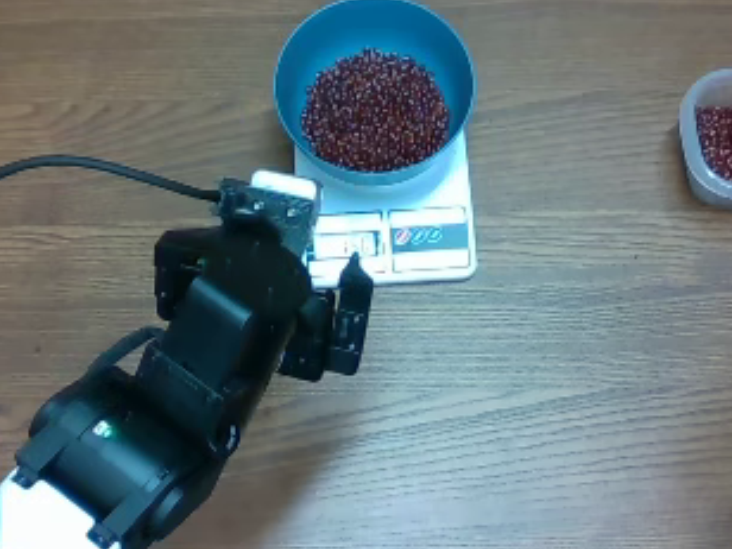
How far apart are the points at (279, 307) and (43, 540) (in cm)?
15.3
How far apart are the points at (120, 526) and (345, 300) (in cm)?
23.2
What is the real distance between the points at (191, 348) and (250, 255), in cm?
5.7
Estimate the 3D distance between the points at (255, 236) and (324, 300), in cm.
9.5
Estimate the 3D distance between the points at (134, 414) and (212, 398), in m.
0.04
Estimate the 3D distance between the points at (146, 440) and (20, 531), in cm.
7.0
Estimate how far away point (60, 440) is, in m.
0.52
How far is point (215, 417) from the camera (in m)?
0.55
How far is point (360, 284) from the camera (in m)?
0.68
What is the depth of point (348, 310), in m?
0.68
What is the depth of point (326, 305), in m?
0.66
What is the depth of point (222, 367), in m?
0.53
